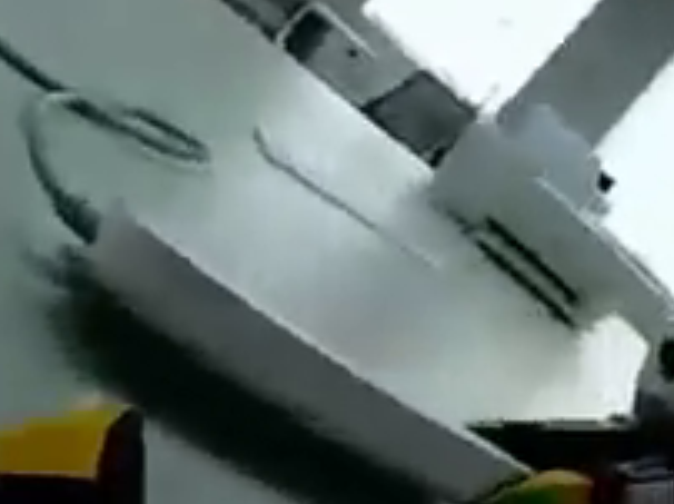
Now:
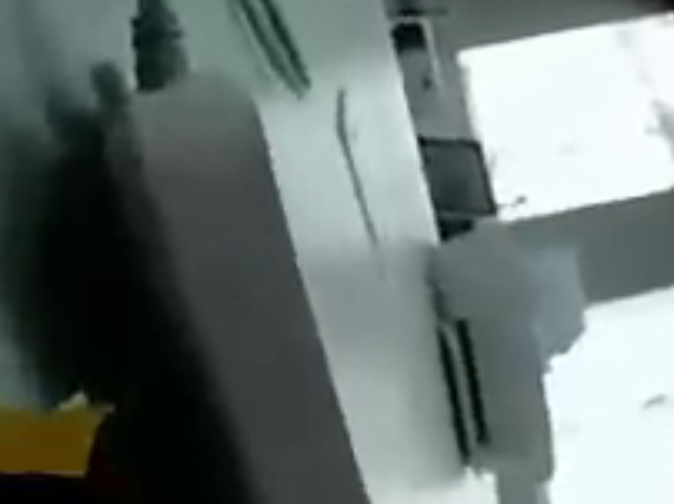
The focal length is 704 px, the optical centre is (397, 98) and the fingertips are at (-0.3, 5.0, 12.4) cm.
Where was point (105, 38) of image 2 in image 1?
[50, 226]
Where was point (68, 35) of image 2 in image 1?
[28, 226]
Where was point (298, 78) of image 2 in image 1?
[203, 154]
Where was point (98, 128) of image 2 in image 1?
[90, 276]
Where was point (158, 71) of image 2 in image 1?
[90, 229]
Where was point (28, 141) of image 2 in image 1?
[46, 298]
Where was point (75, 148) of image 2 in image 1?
[80, 291]
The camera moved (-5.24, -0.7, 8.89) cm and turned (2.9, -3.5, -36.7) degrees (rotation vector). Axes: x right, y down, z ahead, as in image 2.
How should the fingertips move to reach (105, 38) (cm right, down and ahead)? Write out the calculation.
Match in image 1: (50, 226)
Lens distortion: too large to triangulate
Depth by eye ≈ 17.6 cm
Right of the camera ≈ -7.8 cm
Down from the camera ≈ -1.6 cm
From the fingertips = (right, down, depth) - fingertips = (-7.8, -1.6, 17.6) - (-0.3, 5.0, 12.4) = (-7.5, -6.6, 5.2) cm
Between the fingers? no
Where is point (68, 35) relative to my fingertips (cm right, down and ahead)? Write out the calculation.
Match in image 1: (28, 226)
Lens distortion: too large to triangulate
Depth by eye ≈ 15.6 cm
Right of the camera ≈ -7.9 cm
Down from the camera ≈ -1.5 cm
From the fingertips = (right, down, depth) - fingertips = (-7.9, -1.5, 15.6) - (-0.3, 5.0, 12.4) = (-7.6, -6.5, 3.2) cm
Between the fingers? no
